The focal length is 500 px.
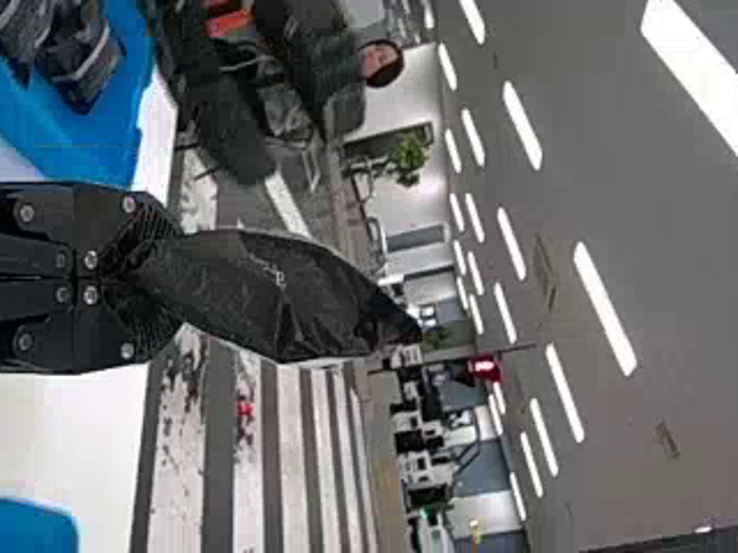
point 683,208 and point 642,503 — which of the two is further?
point 642,503

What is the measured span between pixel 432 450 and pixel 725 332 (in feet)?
25.417

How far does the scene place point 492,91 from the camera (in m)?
6.773

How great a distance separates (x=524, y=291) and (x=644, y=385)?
3.345 meters

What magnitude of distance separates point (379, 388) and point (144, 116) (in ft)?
21.996

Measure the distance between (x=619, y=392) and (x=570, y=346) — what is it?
1.237m

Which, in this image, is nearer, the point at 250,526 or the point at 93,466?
the point at 93,466

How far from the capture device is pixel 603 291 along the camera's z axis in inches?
178.14

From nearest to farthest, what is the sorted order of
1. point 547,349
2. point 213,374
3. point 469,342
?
point 213,374 → point 547,349 → point 469,342

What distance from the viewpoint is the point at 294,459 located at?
139.65 inches

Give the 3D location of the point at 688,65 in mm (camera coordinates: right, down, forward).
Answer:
(1637, -1086, 2622)

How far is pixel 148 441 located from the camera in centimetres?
186.8

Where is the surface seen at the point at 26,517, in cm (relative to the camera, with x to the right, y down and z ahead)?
(-22.6, 15.9, 31.8)

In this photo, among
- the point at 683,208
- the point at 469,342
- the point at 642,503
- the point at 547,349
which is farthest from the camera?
the point at 469,342

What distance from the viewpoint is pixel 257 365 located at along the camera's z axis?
320.4 cm

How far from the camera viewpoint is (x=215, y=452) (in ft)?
7.848

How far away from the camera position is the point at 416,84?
9.043m

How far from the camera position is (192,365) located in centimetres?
234.6

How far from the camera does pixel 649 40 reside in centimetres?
292.4

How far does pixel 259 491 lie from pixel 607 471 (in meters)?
4.250

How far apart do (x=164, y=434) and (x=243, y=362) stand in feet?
3.285

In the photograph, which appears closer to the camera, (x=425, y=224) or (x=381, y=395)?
(x=381, y=395)

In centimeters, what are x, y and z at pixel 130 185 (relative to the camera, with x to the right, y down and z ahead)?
(-26.0, -9.9, 53.1)
